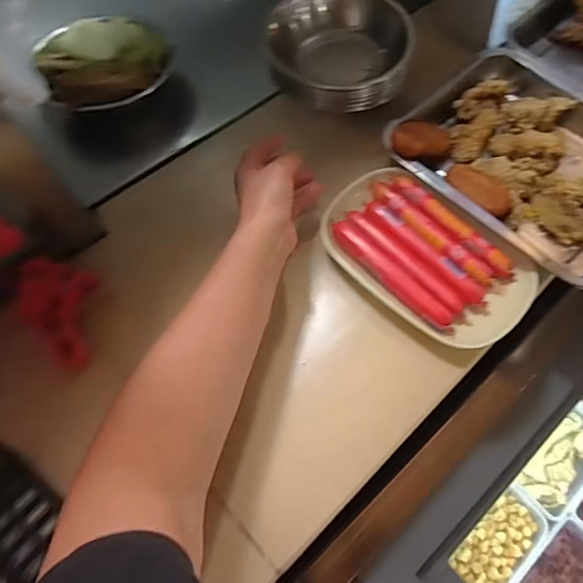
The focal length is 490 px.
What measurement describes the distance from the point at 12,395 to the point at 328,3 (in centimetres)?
52.7

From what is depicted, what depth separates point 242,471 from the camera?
0.446 metres

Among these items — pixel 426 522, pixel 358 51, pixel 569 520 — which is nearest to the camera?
pixel 426 522

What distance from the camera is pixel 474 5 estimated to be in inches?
23.32

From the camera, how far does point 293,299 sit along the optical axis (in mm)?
510

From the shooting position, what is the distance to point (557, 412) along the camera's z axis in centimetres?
52.6

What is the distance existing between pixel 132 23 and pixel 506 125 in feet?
1.548

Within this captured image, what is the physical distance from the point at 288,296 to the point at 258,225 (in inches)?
4.58

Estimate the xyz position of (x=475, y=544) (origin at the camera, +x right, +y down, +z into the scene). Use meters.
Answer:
(0.262, 0.353, 0.665)

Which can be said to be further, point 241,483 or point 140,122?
point 140,122

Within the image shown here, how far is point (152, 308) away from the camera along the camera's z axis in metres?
0.542

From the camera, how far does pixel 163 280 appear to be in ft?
1.808

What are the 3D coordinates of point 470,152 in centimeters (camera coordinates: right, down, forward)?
(21.5, -16.6, 54.9)

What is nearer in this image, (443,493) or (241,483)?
(241,483)

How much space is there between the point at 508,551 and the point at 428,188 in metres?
0.524

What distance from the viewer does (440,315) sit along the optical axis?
457 mm

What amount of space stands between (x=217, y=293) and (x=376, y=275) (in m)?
0.172

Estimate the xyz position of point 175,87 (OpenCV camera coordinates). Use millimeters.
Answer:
(-138, -261, 661)

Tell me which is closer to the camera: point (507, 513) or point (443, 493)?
point (443, 493)

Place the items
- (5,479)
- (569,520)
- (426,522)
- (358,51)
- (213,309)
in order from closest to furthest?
(213,309) → (5,479) → (426,522) → (358,51) → (569,520)

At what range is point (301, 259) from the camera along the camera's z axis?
528 millimetres

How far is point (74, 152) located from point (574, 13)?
700mm

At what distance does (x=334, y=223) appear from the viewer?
515mm
